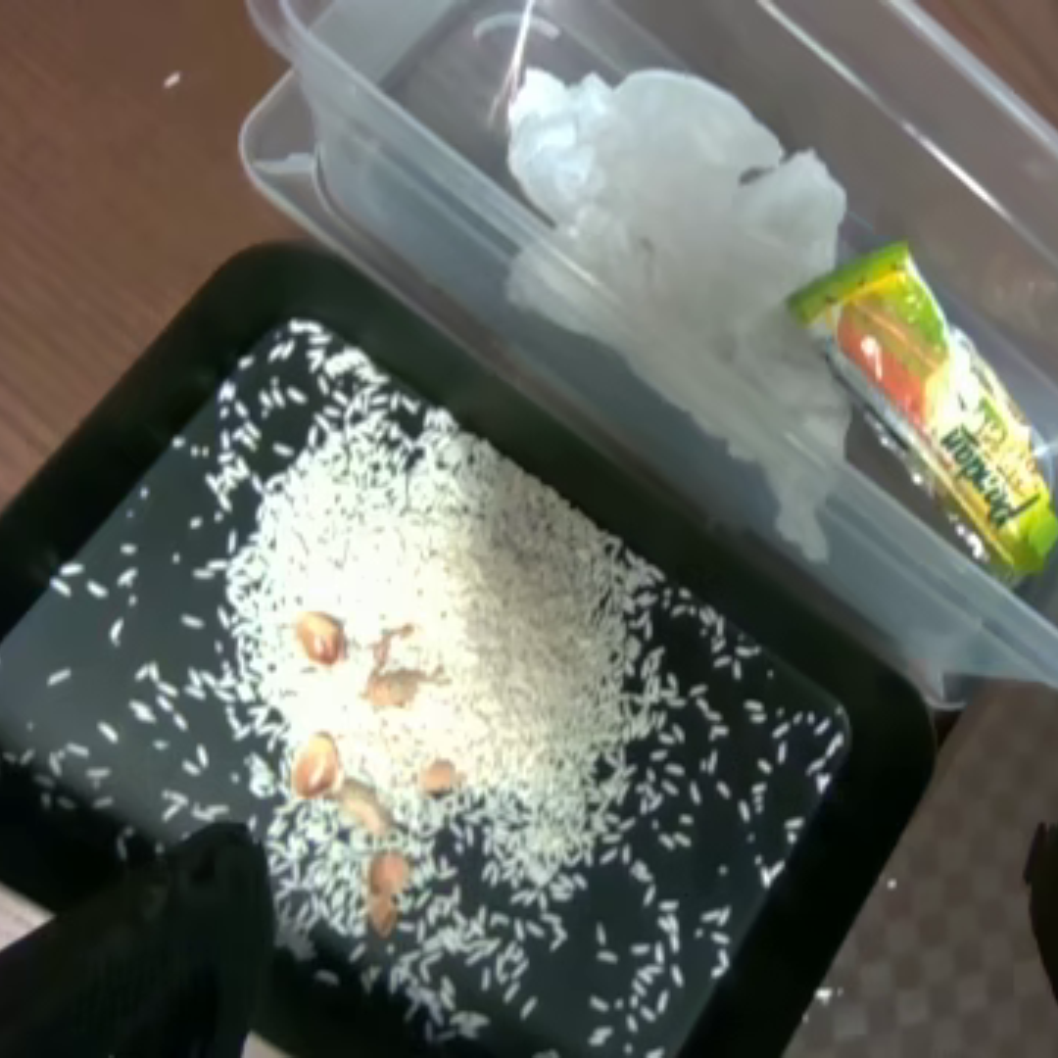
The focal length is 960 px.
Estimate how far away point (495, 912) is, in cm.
30.6
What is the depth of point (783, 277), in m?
0.340
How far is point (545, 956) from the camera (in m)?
0.309
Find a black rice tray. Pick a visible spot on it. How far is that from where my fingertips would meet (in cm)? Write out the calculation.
Where the fingertips would meet: pixel (634, 869), depth: about 9.5 cm
Black rice tray: pixel (295, 630), depth: about 30.0 cm
Forward = object depth - fingertip depth = 30.0 - 9.5 = 20.5 cm
Right of the fingertips: about -10.9 cm
Down from the fingertips: about -0.3 cm
Straight-line distance = sqrt(forward^2 + right^2 + down^2) = sqrt(20.5^2 + (-10.9)^2 + (-0.3)^2) = 23.2 cm
